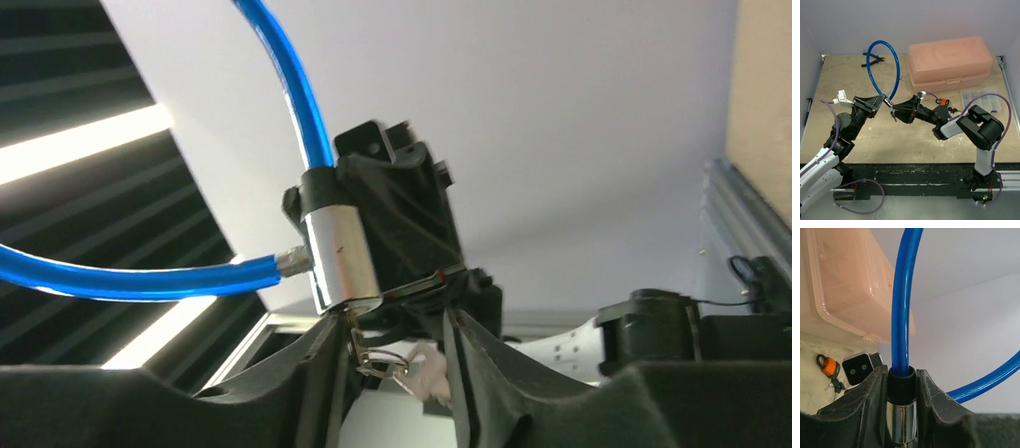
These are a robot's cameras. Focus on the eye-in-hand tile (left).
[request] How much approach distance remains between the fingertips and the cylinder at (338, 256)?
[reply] 0.6 inches
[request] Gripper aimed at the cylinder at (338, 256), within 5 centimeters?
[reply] Yes
